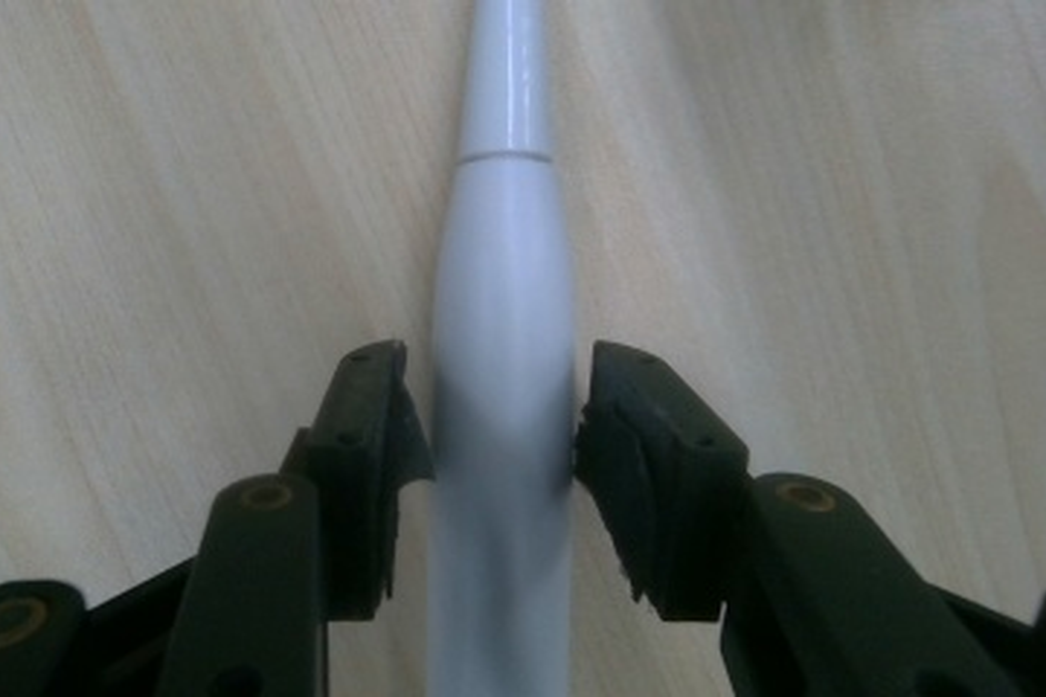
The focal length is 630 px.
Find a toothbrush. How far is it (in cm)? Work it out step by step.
Position in the image: (504, 370)
Opposite edges: (433, 347), (569, 350)
Size in the image = √((569 - 433)² + (350 - 347)²) = 136 px
Real size ≈ 2.0 cm
Distance = focal length · real size / size in the image = 630 · 2.0 / 136 = 9.3 cm
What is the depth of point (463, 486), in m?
0.092
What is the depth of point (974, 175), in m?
0.120
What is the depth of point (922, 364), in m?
0.123
